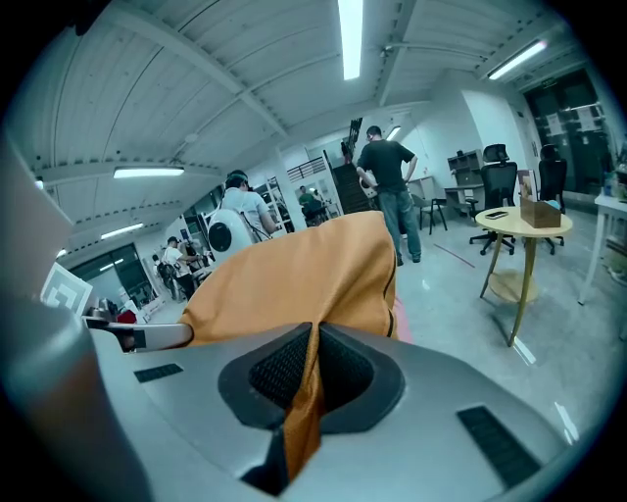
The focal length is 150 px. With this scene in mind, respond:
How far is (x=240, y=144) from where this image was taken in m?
2.50

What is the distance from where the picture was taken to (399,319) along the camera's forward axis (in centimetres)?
42.5

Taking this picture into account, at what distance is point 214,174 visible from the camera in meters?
2.85

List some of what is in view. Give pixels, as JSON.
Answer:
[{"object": "pillow", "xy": [293, 271]}]

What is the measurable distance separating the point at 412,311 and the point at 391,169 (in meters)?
1.49

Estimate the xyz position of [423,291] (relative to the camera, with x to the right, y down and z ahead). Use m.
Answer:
(1.064, 0.398, 1.229)

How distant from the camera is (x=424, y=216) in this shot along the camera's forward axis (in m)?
2.69

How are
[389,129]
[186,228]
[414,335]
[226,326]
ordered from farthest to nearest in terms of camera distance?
1. [186,228]
2. [389,129]
3. [414,335]
4. [226,326]

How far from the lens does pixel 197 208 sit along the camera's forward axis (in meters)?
4.74

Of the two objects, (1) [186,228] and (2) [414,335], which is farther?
(1) [186,228]

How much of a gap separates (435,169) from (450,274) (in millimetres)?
3139

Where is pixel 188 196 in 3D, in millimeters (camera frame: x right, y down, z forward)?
(-3583, -1546, 3337)

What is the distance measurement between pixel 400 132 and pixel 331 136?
7.657 feet

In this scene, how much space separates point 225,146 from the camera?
2318mm

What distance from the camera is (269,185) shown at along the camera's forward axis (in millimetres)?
2641

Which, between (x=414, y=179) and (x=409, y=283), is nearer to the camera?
(x=409, y=283)

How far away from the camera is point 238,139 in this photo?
2301mm

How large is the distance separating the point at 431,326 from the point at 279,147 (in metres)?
3.75
